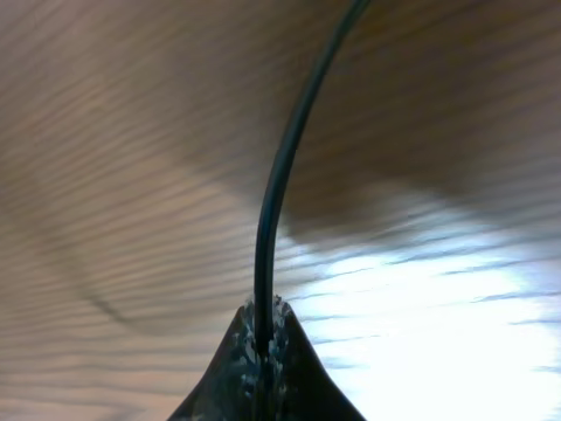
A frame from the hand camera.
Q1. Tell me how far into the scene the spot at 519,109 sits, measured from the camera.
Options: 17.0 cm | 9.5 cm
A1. 9.5 cm

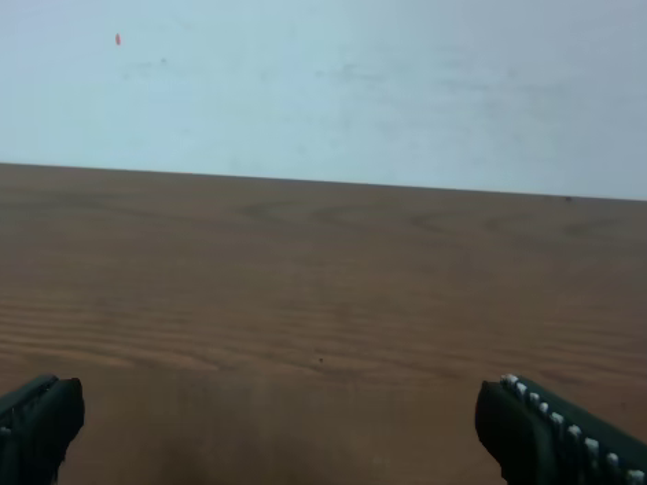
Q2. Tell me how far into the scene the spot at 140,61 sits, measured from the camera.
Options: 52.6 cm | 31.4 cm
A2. 52.6 cm

